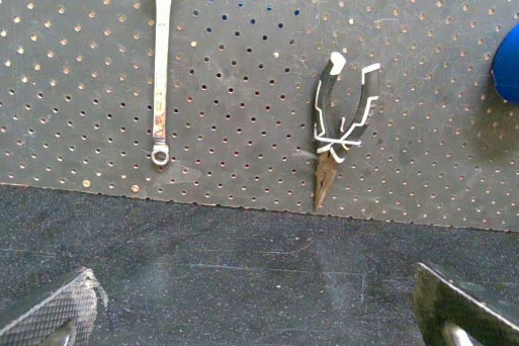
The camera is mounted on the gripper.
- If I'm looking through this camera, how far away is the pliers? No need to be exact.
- The pliers sit about 335 mm away.
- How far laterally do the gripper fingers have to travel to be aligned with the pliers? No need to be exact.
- Looks like 76 mm right.
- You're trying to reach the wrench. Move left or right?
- Left, judging by the image.
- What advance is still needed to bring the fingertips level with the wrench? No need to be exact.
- About 243 mm, forward only.
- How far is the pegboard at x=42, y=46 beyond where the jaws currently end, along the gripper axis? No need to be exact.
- 235 mm in the pointing direction.
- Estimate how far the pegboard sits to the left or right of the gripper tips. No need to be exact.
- Roughly 203 mm left for the pegboard.
